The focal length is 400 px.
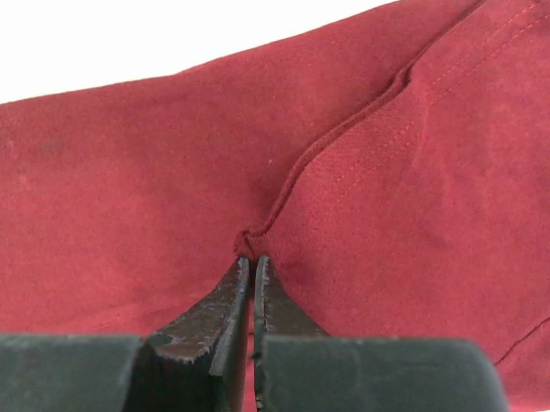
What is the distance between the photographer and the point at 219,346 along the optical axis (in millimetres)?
70

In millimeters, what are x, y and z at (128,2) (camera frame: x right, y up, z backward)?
(-55, 76, -147)

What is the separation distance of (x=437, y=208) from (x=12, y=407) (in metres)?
0.186

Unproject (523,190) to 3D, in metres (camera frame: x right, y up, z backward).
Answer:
(0.121, 0.007, -0.193)

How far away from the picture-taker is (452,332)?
8.48 inches

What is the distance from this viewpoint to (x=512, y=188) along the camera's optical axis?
19.1 centimetres

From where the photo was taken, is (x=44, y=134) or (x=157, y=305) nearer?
(x=44, y=134)

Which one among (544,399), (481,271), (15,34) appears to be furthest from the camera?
(544,399)

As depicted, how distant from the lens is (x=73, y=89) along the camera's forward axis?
0.510 feet

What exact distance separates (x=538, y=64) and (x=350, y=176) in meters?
0.091

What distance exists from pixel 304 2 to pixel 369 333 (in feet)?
0.523

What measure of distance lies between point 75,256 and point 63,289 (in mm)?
20

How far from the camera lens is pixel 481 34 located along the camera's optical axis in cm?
15.9

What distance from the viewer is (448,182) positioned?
18.4 cm

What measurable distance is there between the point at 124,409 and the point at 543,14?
0.198m

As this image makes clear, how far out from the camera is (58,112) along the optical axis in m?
0.154

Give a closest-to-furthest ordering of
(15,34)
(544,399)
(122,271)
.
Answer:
(15,34) → (122,271) → (544,399)

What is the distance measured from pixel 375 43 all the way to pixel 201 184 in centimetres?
9.2

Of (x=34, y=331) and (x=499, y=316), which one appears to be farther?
(x=499, y=316)

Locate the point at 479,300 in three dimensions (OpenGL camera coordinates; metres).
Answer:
(0.111, -0.051, -0.214)

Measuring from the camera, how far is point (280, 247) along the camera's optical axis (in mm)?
176

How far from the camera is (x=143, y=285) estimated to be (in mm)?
188

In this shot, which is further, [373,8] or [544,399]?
[544,399]
